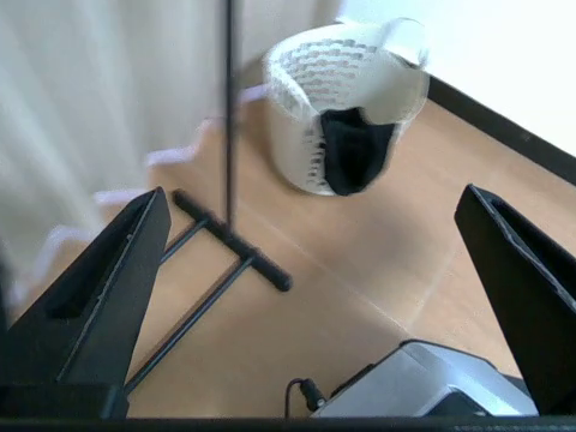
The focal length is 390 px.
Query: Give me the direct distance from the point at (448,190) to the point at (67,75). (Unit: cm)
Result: roughly 108 centimetres
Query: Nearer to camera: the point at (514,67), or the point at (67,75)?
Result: the point at (67,75)
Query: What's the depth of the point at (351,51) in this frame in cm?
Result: roughly 108 centimetres
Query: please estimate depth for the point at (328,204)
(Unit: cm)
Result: roughly 117 centimetres
